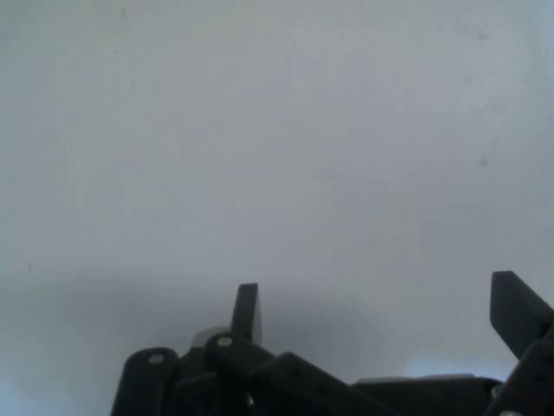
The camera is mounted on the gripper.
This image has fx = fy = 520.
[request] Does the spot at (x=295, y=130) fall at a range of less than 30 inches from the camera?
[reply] Yes
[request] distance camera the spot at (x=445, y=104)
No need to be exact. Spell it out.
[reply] Thirteen inches
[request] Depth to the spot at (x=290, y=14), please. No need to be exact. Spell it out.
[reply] Thirteen inches
